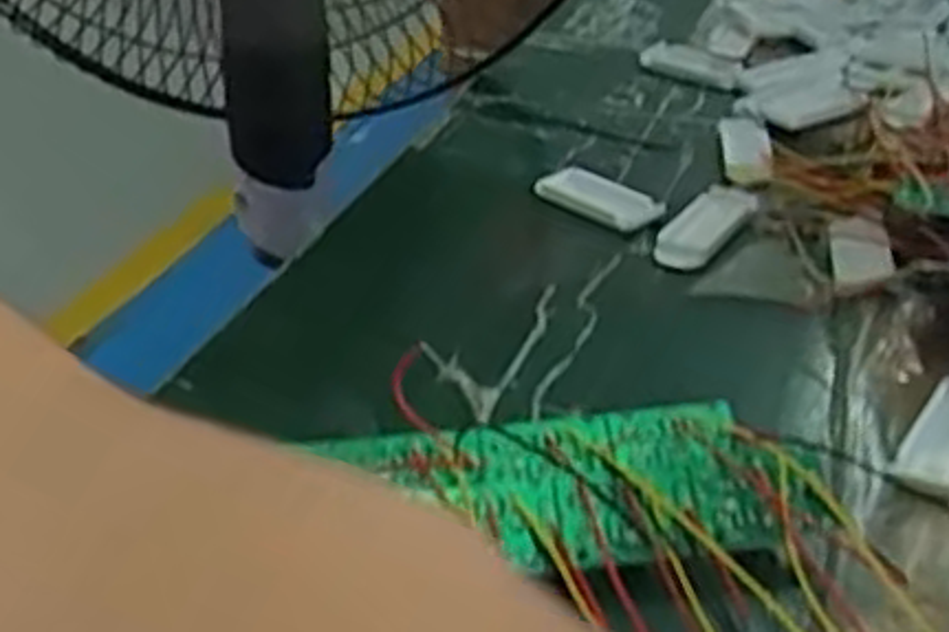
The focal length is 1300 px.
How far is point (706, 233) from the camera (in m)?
0.495
